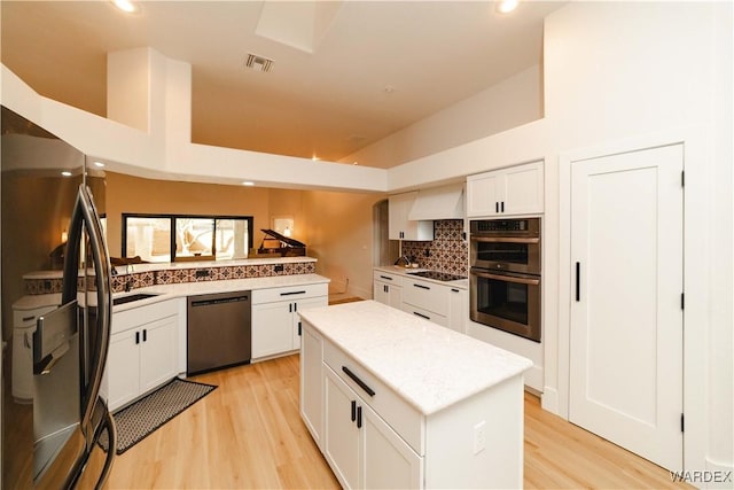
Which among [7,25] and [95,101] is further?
[95,101]

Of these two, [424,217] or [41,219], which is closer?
[41,219]

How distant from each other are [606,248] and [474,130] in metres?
2.27

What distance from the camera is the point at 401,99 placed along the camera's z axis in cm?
384

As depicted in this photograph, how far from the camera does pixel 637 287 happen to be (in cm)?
193

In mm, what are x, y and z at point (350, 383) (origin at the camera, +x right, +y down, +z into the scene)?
(-85, 712, 1501)

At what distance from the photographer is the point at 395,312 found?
7.13 feet

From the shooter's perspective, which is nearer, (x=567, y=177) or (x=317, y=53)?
(x=567, y=177)

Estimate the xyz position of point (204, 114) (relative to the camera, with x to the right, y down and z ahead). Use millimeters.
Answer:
(-2389, -1925, 4305)

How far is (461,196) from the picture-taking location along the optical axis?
3.64 m

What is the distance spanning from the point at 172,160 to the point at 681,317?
4147 mm

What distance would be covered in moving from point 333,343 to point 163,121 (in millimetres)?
2755

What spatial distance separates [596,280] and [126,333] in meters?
3.65

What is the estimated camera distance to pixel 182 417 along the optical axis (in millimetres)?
2318

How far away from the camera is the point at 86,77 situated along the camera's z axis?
3.25 m

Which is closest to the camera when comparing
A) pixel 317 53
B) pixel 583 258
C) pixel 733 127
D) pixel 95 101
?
pixel 733 127

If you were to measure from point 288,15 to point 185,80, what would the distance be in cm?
123

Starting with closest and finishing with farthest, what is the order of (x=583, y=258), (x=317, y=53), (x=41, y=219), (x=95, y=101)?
(x=41, y=219) < (x=583, y=258) < (x=317, y=53) < (x=95, y=101)

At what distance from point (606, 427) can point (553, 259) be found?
1220 mm

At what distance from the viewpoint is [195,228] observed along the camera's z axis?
7.27m

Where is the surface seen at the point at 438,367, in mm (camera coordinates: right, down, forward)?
(322, 551, 1312)

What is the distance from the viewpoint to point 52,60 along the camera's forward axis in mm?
2902

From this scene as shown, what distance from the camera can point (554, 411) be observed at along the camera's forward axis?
2.36 m
